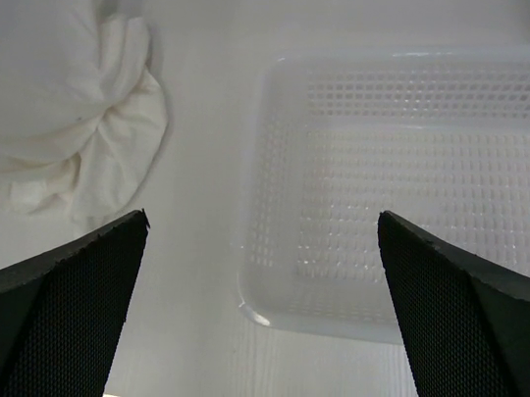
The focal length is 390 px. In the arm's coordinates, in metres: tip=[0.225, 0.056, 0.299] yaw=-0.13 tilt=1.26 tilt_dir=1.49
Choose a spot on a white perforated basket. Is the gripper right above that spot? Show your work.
White perforated basket: pixel (455, 139)
Going straight down, the gripper lands at: (306, 281)
Error right in the picture ~ 0.176 m
Error up in the picture ~ 0.151 m
Picture right, in the arm's axes = (cos(yaw), sin(yaw)) = (cos(-0.13), sin(-0.13)) = (0.992, -0.130)
Picture up, in the arm's axes = (-sin(yaw), cos(yaw)) = (0.130, 0.992)
Move = error right * picture right + error up * picture up = 0.176 * (0.992, -0.130) + 0.151 * (0.130, 0.992) = (0.194, 0.127) m
Target = tip + move = (0.225, 0.056) + (0.194, 0.127) = (0.419, 0.183) m
Distance to move = sqrt(0.194**2 + 0.127**2) = 0.232 m
Lined up (within 0.02 m)? 0.232 >= 0.02, so no
